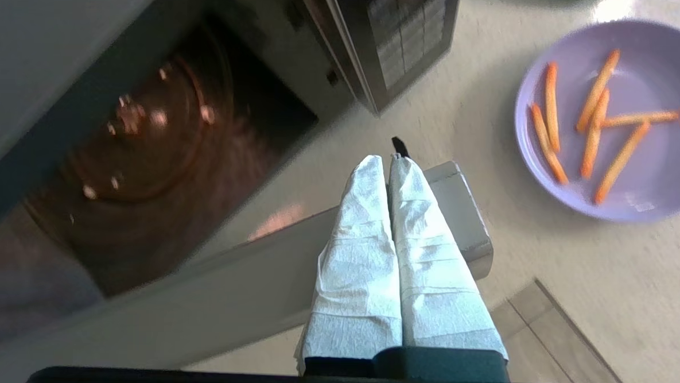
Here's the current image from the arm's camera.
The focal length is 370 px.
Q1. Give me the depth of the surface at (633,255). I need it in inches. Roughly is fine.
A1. 14 inches

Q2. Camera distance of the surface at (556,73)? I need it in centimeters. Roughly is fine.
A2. 37 centimeters

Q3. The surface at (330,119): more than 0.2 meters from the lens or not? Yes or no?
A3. yes

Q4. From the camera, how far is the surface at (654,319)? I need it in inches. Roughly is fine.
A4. 14 inches

